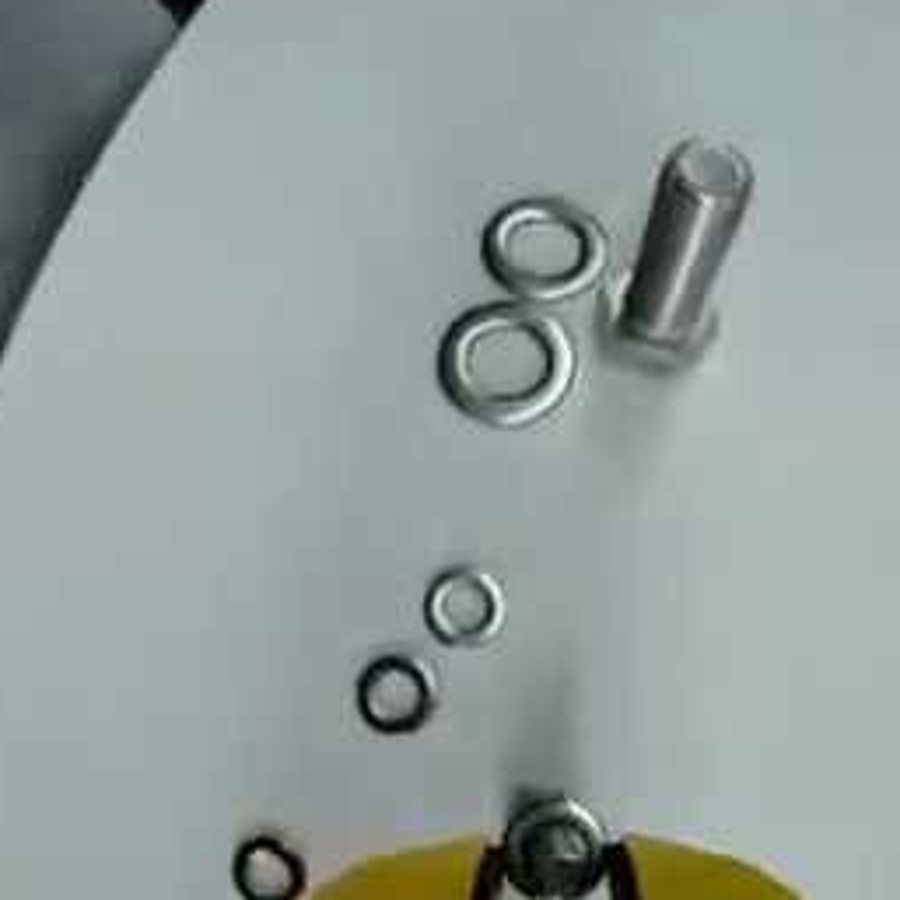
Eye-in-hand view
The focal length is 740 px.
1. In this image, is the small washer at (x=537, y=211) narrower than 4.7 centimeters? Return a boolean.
True
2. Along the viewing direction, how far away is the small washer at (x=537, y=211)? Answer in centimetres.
20.8 centimeters.
